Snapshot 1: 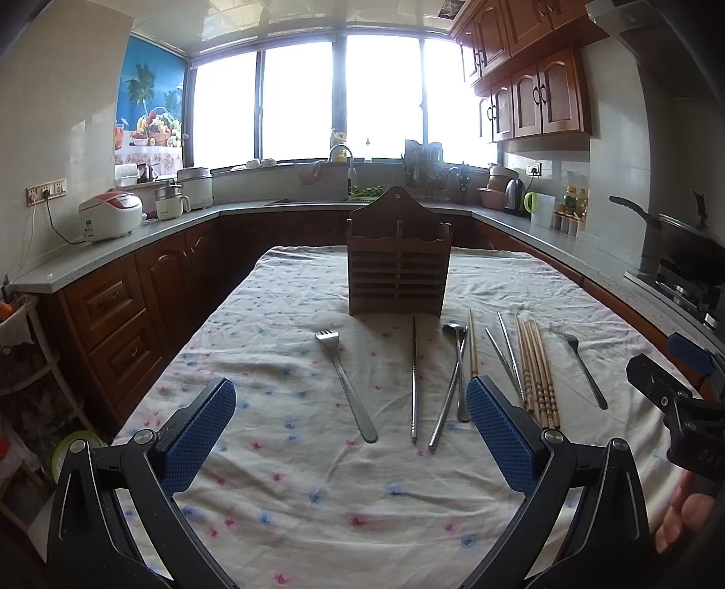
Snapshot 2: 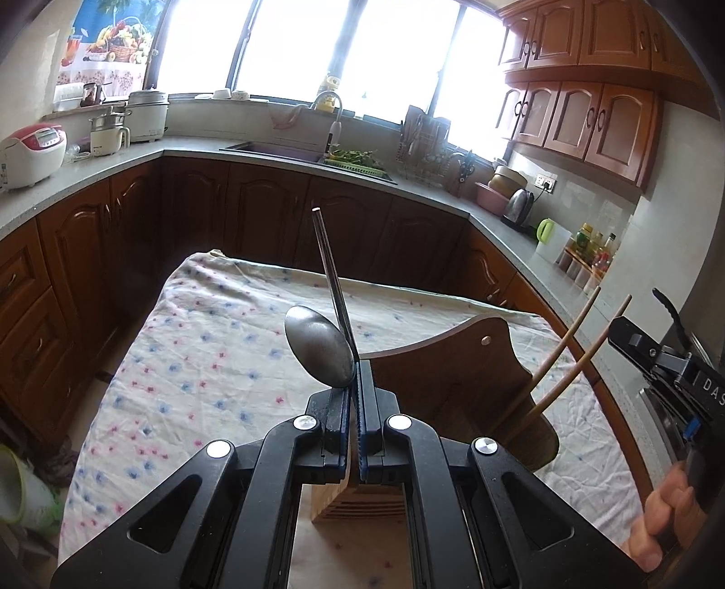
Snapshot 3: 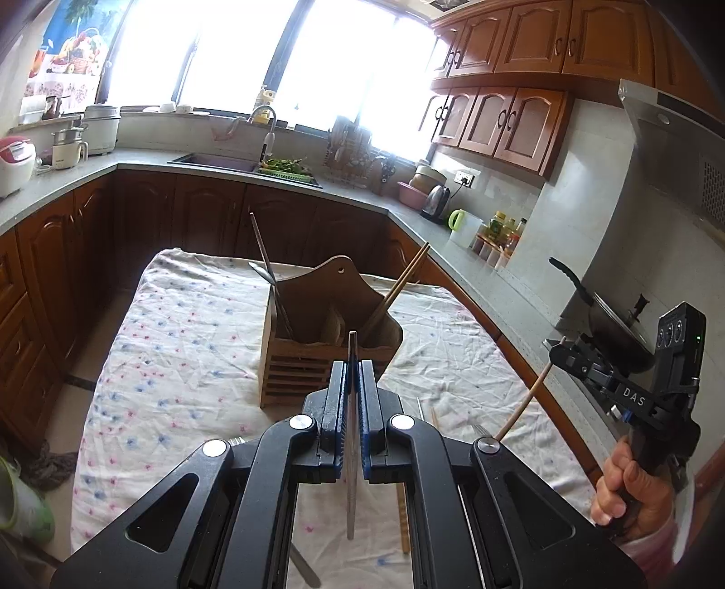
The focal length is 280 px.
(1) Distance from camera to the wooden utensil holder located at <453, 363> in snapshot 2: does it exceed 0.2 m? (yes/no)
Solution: no
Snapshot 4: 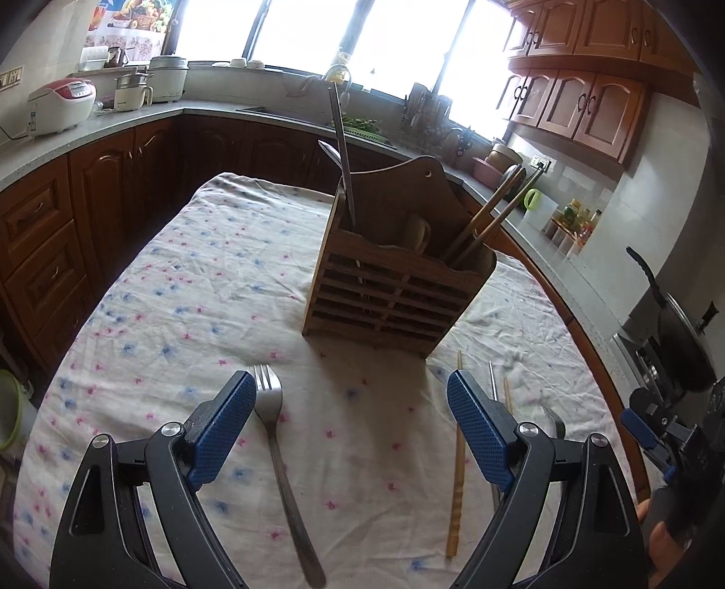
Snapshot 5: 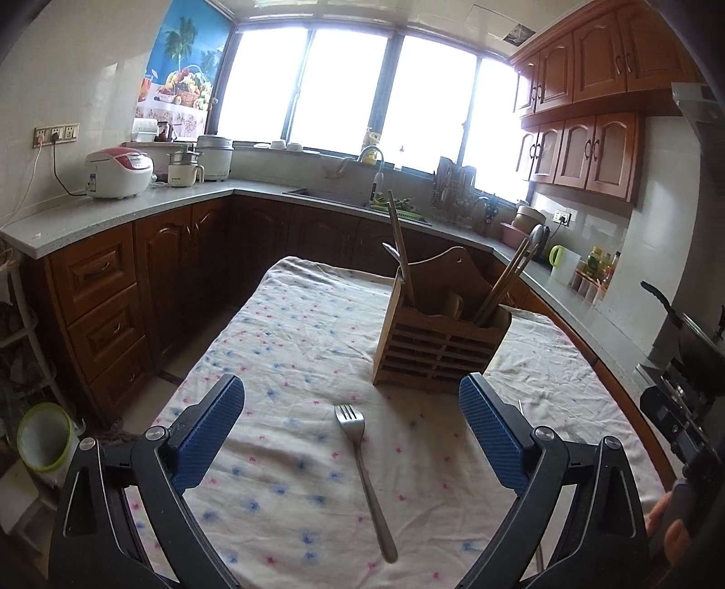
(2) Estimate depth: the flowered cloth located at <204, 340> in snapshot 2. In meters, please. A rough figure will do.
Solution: 0.30 m
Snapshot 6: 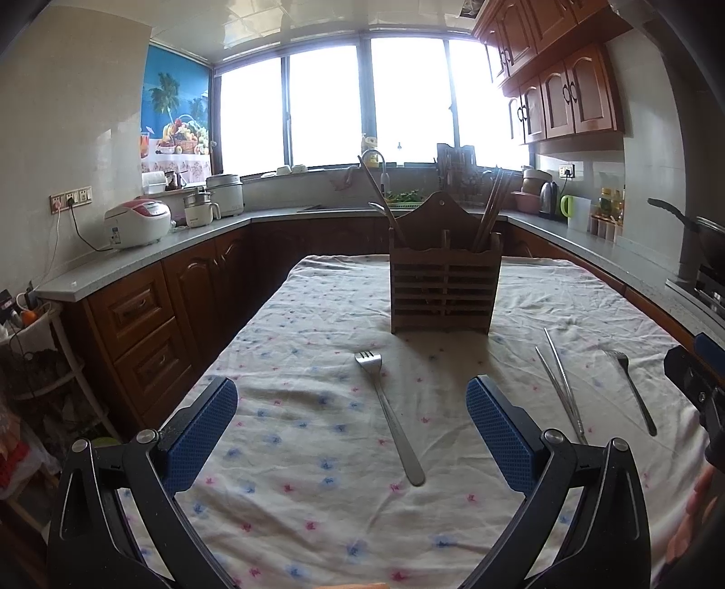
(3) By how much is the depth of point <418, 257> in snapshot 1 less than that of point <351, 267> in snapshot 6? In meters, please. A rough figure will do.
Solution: 0.28 m
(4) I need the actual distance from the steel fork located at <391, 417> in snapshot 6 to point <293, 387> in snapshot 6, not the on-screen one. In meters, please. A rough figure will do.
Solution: 0.11 m
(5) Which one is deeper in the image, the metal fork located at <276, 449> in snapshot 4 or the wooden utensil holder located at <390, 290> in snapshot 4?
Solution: the wooden utensil holder
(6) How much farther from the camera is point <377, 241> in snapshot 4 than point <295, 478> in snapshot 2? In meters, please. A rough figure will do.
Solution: 0.20 m
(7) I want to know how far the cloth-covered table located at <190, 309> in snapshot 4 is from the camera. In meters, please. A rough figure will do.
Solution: 0.24 m
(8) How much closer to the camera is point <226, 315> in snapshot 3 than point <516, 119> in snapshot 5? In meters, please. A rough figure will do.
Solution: 0.95 m
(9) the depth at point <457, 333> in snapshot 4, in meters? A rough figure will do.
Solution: 0.35 m
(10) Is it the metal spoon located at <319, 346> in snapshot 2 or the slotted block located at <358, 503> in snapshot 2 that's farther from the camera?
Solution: the slotted block
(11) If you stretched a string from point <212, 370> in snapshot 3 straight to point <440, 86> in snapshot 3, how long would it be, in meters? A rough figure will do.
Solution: 1.98 m
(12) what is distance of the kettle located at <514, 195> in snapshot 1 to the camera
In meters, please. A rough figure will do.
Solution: 1.34 m
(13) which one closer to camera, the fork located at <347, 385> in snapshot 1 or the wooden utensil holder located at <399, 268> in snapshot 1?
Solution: the fork
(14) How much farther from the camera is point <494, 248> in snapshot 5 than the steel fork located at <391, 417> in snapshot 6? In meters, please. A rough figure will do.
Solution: 1.08 m
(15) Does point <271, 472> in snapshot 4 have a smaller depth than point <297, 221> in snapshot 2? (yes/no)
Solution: yes
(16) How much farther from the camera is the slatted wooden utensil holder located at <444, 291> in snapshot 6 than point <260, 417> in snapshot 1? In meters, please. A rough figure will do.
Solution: 0.11 m
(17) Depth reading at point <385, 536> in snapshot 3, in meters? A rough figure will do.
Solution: 0.21 m
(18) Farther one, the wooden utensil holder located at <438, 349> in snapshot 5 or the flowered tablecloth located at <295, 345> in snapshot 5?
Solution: the flowered tablecloth
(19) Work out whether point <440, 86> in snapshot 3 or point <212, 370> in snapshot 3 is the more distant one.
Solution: point <440, 86> in snapshot 3
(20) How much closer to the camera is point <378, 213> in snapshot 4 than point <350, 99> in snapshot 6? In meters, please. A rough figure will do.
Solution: 1.52 m
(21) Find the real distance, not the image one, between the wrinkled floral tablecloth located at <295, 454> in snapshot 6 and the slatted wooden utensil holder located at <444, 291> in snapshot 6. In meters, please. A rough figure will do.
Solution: 0.26 m
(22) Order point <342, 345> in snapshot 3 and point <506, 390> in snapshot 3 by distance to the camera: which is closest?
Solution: point <342, 345> in snapshot 3
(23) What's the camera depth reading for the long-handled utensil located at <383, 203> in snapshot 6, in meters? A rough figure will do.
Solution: 0.34 m
